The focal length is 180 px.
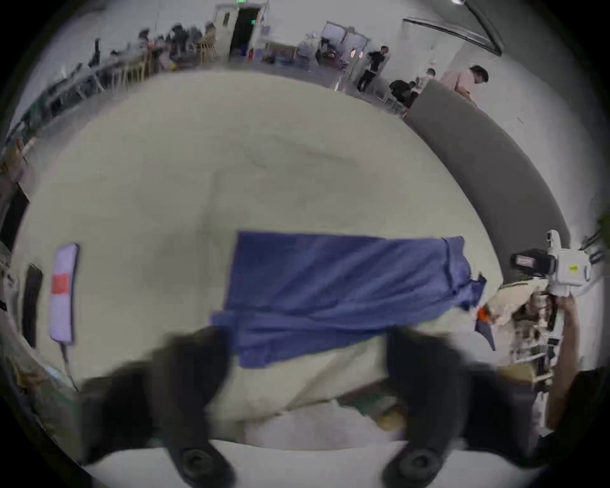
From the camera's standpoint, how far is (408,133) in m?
0.97

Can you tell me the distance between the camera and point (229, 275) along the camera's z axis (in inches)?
8.64

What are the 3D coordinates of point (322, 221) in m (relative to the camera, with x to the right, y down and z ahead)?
(0.030, -0.041, 0.317)

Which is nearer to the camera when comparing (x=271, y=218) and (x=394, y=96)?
(x=271, y=218)

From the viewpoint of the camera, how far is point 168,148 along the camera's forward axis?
0.938 feet

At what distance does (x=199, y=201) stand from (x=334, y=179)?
0.923 feet

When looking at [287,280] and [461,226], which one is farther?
[461,226]

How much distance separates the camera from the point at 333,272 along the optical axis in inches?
10.43

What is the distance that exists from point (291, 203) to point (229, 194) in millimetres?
108

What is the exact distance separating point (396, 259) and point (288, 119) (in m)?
0.51

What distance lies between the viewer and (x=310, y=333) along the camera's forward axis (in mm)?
219

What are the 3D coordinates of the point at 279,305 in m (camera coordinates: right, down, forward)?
(-0.032, 0.077, 0.220)

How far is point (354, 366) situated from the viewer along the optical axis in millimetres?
216

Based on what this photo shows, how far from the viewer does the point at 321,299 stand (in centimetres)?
24.1

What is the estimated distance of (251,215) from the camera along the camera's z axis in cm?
27.6

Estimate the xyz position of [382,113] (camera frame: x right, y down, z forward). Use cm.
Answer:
(57.4, -96.7, 103.1)

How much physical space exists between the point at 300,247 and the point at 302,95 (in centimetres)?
82.2

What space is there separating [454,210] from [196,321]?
0.94 m

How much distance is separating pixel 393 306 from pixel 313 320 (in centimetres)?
14.8

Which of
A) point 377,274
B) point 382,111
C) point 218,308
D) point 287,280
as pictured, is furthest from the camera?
point 382,111

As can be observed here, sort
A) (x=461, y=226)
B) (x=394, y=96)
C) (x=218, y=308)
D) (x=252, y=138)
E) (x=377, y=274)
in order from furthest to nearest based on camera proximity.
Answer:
(x=394, y=96) → (x=461, y=226) → (x=252, y=138) → (x=377, y=274) → (x=218, y=308)

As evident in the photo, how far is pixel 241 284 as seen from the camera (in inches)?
8.61

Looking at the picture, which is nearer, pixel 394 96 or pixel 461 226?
pixel 461 226
